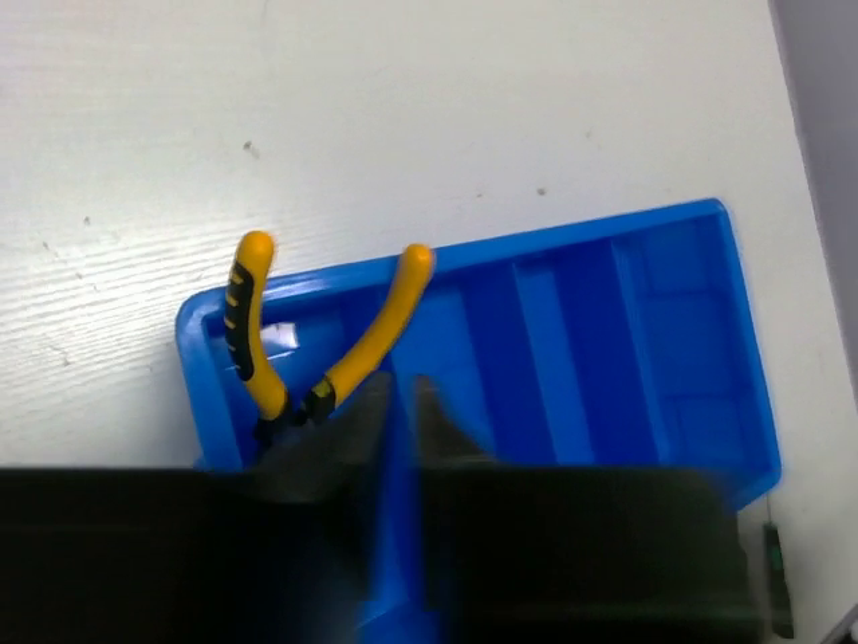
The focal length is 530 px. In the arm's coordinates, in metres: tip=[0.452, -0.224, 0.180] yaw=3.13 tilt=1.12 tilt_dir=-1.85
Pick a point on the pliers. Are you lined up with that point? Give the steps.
Pliers: pixel (255, 254)
Where the gripper would land if lowered straight down: (301, 395)
Offset right in the picture ≈ -0.035 m
Offset up in the picture ≈ 0.044 m
Picture right, in the arm's axes = (cos(yaw), sin(yaw)) = (cos(3.13), sin(3.13)) = (-1.000, 0.012)
Picture up, in the arm's axes = (-sin(yaw), cos(yaw)) = (-0.012, -1.000)
Move = offset right * picture right + offset up * picture up = -0.035 * (-1.000, 0.012) + 0.044 * (-0.012, -1.000) = (0.034, -0.044) m
Goal = tip + move = (0.452, -0.224) + (0.034, -0.044) = (0.486, -0.268) m
Length of the move = sqrt(0.034^2 + (-0.044)^2) = 0.056 m
Lined up (within 0.02 m)? 0.056 >= 0.02, so no
